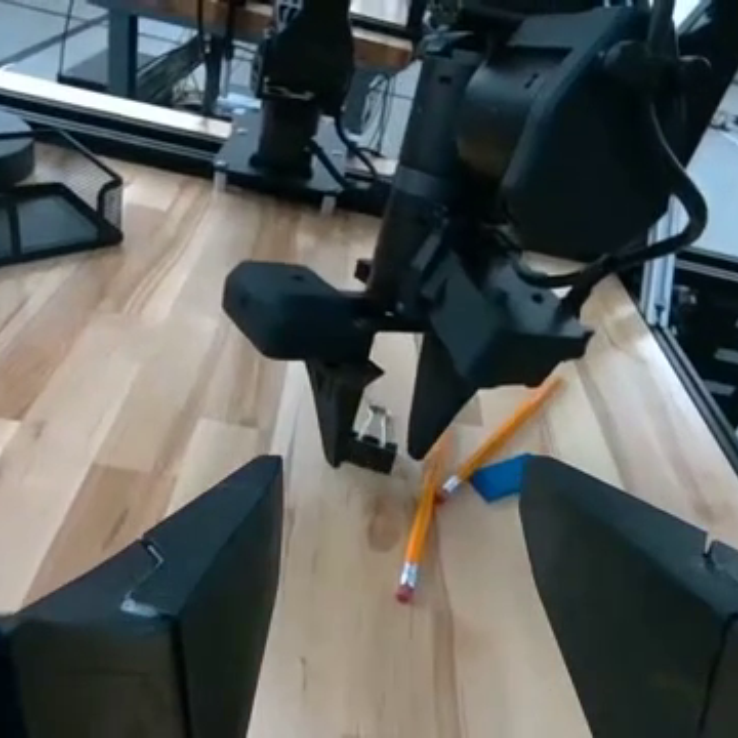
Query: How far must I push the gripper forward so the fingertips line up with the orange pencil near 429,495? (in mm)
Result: 230 mm
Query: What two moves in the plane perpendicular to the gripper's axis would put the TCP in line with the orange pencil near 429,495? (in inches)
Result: 1.2 in right, then 5.3 in down
